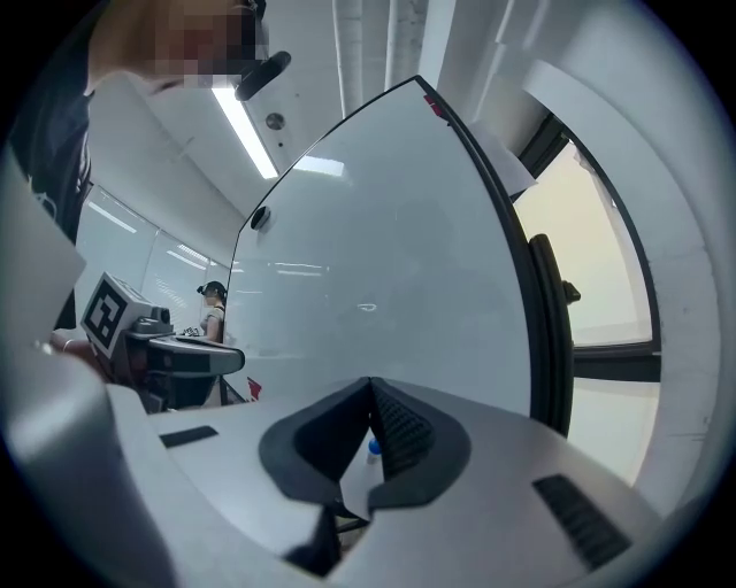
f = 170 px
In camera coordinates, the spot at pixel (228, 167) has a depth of 195cm.
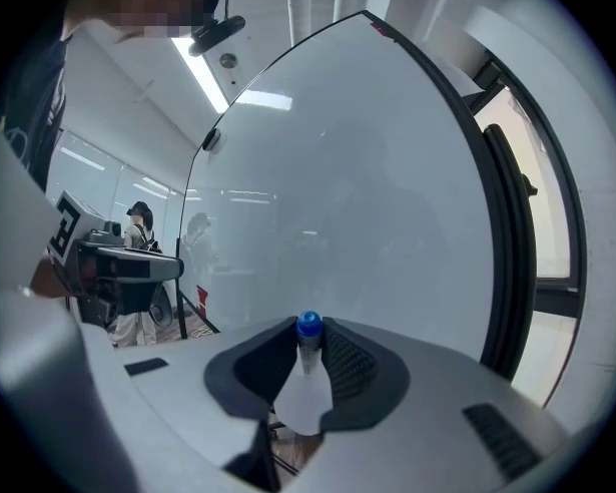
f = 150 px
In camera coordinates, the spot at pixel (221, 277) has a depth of 35cm.
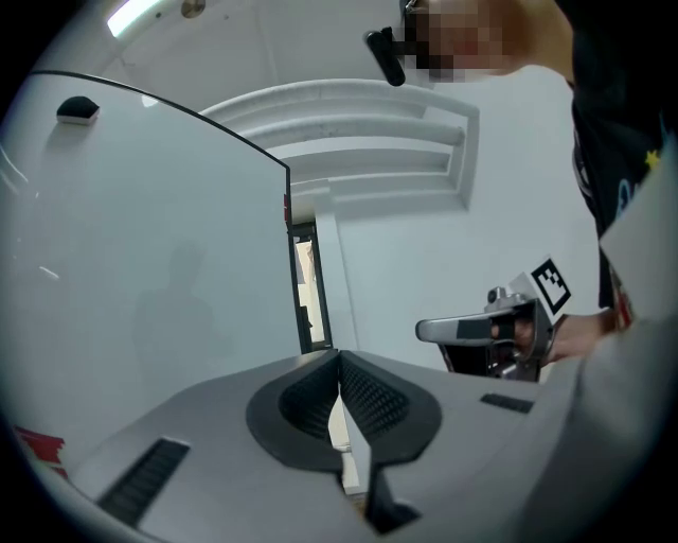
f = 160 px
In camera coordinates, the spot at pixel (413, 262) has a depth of 82cm.
